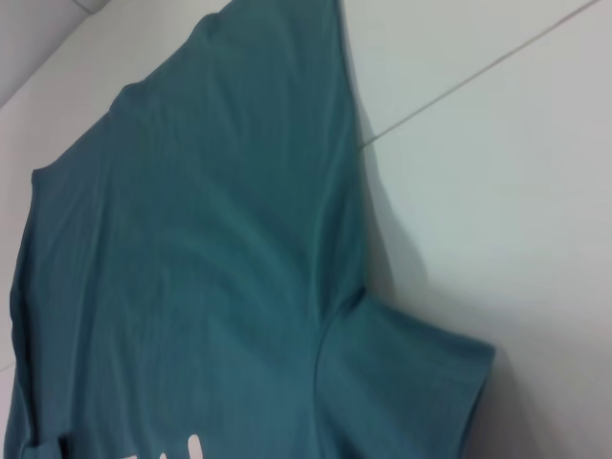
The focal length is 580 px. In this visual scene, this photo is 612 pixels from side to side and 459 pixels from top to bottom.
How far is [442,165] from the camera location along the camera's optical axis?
374mm

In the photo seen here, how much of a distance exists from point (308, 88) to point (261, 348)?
22.4 centimetres

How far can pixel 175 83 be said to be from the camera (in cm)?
66.7

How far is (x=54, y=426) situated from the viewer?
1.820ft

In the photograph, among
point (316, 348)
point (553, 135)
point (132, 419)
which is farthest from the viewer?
point (132, 419)

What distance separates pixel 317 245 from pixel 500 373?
0.532 feet

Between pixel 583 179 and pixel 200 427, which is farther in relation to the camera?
pixel 200 427

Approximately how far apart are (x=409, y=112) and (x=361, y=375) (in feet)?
0.62

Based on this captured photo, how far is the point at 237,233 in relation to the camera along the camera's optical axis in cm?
48.4

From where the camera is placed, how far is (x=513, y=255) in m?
0.32

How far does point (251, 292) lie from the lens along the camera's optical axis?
44.3 cm

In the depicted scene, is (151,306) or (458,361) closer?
(458,361)

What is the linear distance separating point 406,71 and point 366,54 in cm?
5.2

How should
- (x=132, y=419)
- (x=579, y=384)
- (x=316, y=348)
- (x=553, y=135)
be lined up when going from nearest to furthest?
(x=579, y=384) → (x=553, y=135) → (x=316, y=348) → (x=132, y=419)

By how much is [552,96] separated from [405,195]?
4.11 inches

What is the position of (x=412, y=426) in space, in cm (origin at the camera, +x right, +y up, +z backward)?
(5.3, -10.3, -30.8)

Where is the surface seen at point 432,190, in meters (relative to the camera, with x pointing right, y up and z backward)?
(0.078, 0.026, -0.371)

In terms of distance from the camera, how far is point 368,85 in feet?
1.48

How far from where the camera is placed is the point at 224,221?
1.654 feet

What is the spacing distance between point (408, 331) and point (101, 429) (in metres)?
0.31

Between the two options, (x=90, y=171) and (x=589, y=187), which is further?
(x=90, y=171)

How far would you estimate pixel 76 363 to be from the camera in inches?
22.62

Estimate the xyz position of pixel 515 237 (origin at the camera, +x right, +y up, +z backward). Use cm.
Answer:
(11.3, -0.3, -32.1)
